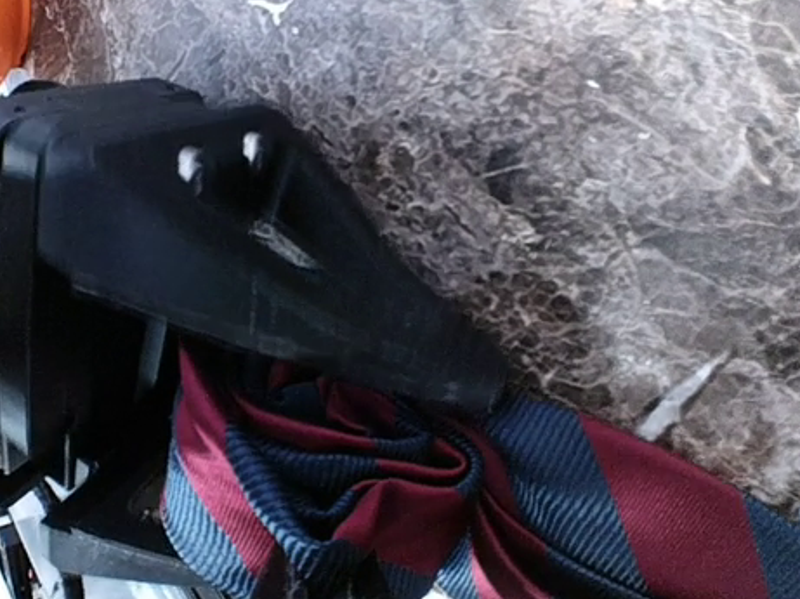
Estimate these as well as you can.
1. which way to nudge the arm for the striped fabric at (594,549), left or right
right
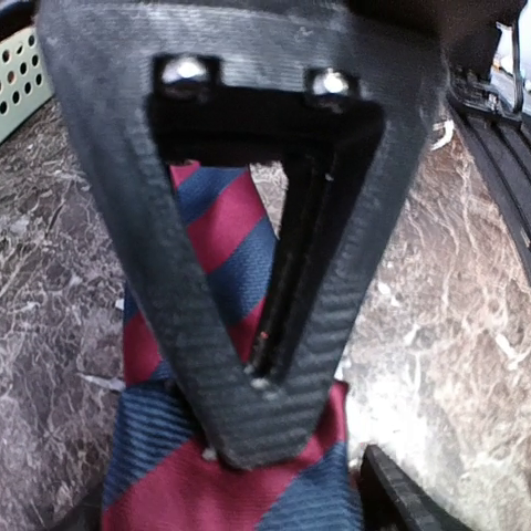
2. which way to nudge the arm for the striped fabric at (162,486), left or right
left
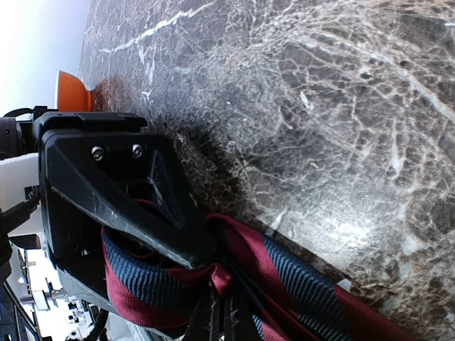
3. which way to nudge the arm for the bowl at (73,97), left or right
left
